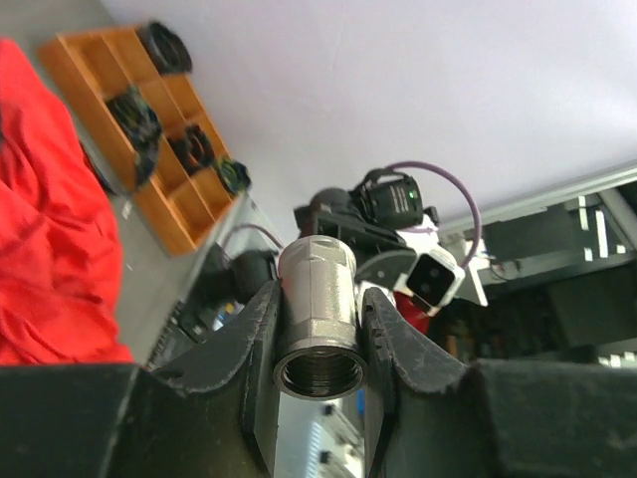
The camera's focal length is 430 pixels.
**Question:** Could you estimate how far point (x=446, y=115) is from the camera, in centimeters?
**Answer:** The camera is 83.6 cm from point (x=446, y=115).

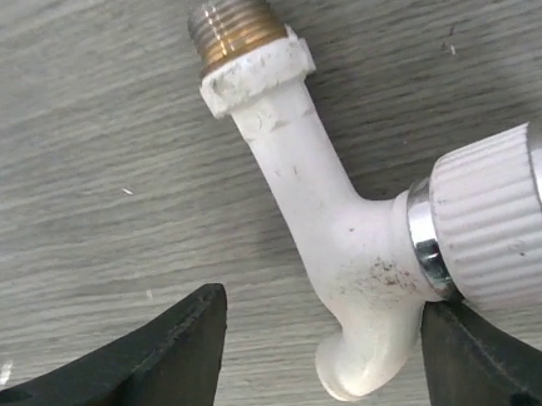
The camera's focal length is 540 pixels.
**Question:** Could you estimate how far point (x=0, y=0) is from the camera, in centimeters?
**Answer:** The camera is 17.0 cm from point (x=0, y=0).

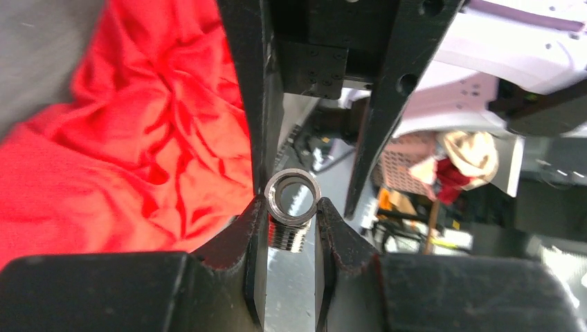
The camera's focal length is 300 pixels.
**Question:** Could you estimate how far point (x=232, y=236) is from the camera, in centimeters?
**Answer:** The camera is 9.1 cm from point (x=232, y=236).

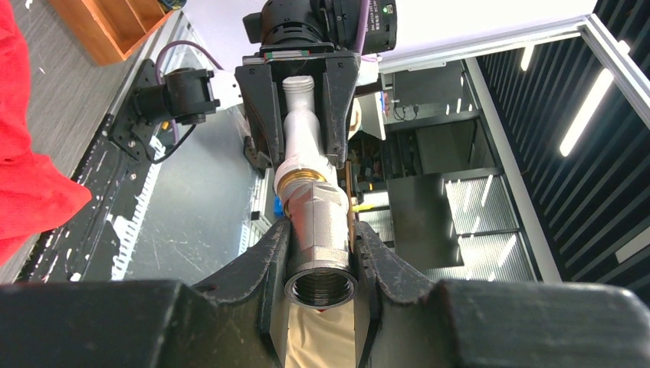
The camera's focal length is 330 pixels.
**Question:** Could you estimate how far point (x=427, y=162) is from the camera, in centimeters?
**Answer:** The camera is 437.4 cm from point (x=427, y=162).

